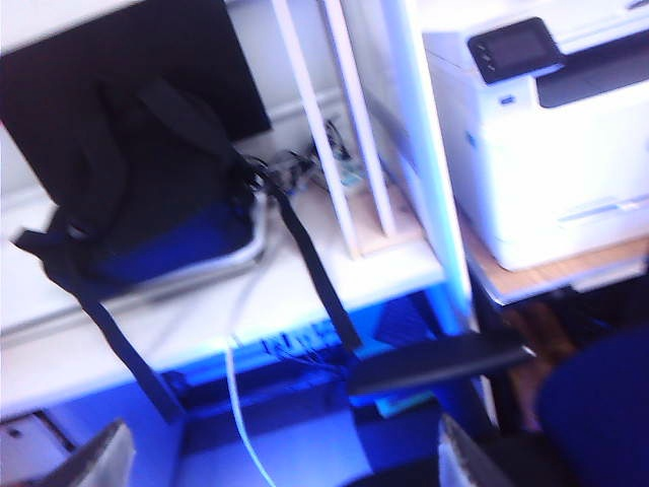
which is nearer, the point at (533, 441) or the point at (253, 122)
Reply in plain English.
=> The point at (533, 441) is nearer the lens.
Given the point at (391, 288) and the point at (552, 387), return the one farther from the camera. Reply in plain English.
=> the point at (391, 288)
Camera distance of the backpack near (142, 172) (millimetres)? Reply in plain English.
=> Looks like 776 millimetres.
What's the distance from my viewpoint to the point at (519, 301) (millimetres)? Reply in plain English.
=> 641 millimetres or so.
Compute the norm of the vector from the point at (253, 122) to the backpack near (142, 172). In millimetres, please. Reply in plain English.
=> Best guess: 323 millimetres.
